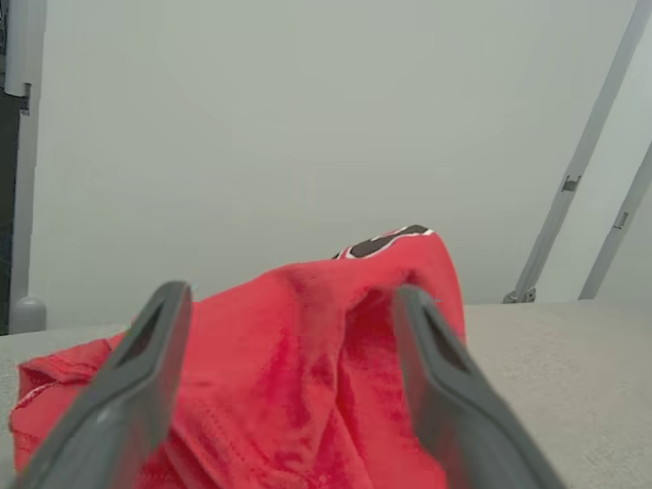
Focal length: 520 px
Of the spot at pixel column 573, row 154 and the red clothing near column 269, row 425, the one in front from the camera's view is the red clothing near column 269, row 425.
Seen from the camera, the spot at pixel column 143, row 359 lies at a depth of 8.0 centimetres.
In this image, the depth of the spot at pixel column 348, row 92 is roughly 77.3 centimetres.
Looking at the spot at pixel column 499, row 53 and the spot at pixel column 518, row 448, what sits nearer the lens is the spot at pixel column 518, row 448.
Relative to the camera, the spot at pixel column 609, row 396 sits at a depth of 47.6 centimetres.
